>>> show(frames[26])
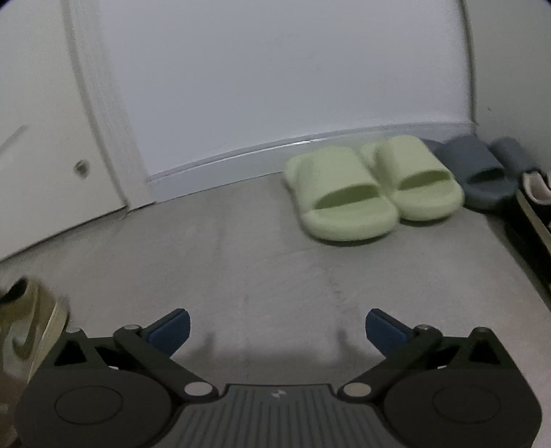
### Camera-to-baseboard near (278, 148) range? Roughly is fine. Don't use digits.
Five hundred eighteen millimetres.

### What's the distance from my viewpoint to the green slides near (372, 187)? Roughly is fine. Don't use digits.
Three hundred ten millimetres.

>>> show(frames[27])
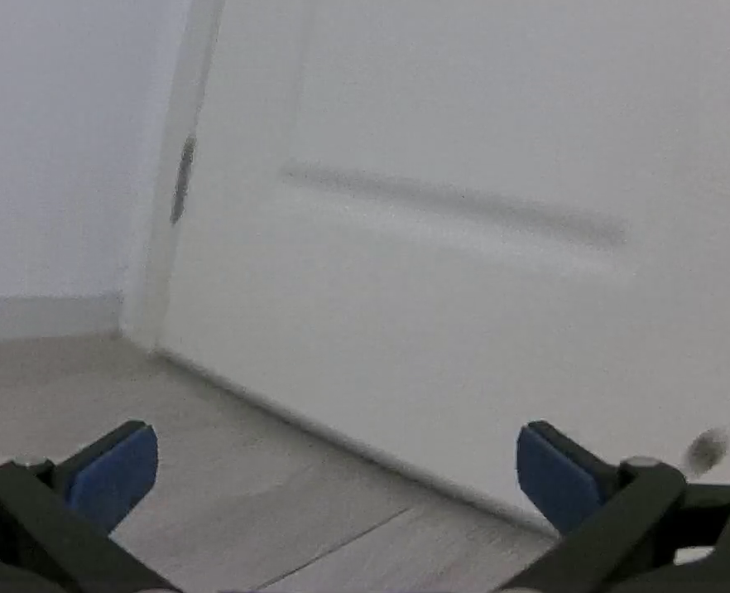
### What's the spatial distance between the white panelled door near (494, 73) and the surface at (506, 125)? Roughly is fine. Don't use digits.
Fifty-nine millimetres.

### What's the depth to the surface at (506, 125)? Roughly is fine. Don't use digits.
Six hundred one millimetres.

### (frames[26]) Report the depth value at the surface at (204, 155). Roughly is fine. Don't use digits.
Five hundred twenty-one millimetres.

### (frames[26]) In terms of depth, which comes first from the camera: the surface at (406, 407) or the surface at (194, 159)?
The surface at (406, 407).

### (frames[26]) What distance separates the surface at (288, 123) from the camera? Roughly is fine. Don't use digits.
Five hundred five millimetres.

